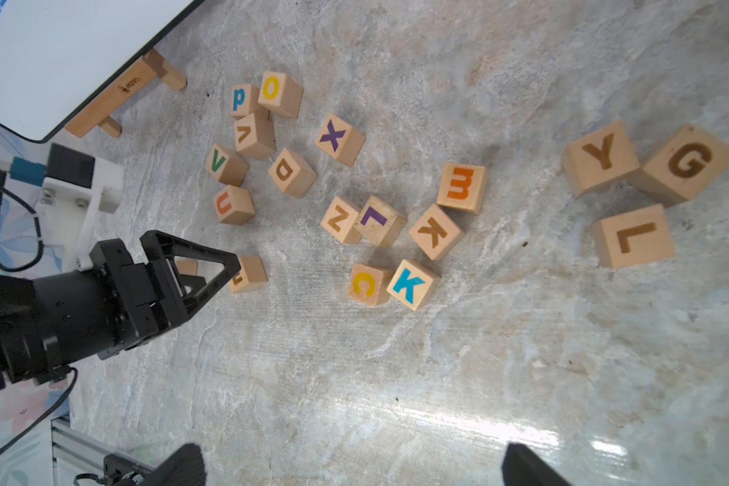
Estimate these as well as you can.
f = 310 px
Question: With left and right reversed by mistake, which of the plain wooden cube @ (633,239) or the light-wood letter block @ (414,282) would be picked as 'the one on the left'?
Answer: the plain wooden cube

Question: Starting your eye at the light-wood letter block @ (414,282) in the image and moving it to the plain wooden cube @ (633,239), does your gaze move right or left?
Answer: right

